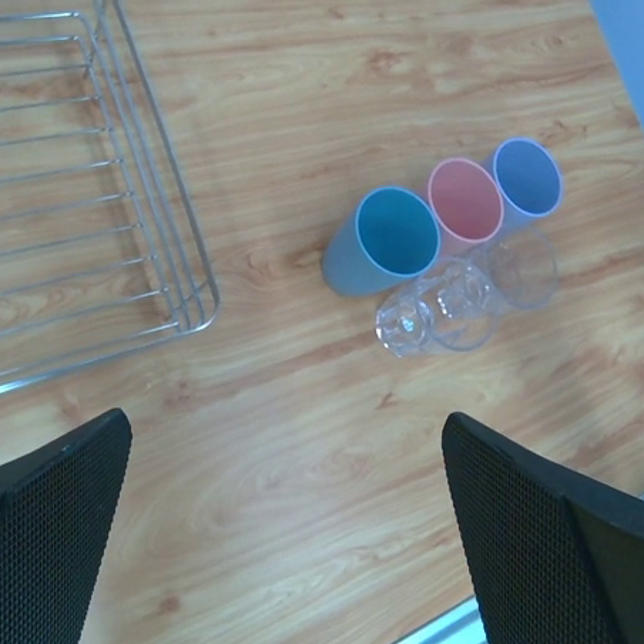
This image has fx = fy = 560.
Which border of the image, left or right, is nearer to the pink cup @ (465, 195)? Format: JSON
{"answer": "right"}
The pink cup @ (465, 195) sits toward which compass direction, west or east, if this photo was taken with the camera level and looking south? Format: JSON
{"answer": "west"}
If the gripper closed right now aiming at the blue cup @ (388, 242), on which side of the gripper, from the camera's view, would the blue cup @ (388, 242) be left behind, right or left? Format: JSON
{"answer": "right"}
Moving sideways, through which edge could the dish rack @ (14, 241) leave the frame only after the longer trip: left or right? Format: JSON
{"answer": "right"}
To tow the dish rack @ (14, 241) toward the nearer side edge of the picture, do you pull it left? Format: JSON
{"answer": "yes"}
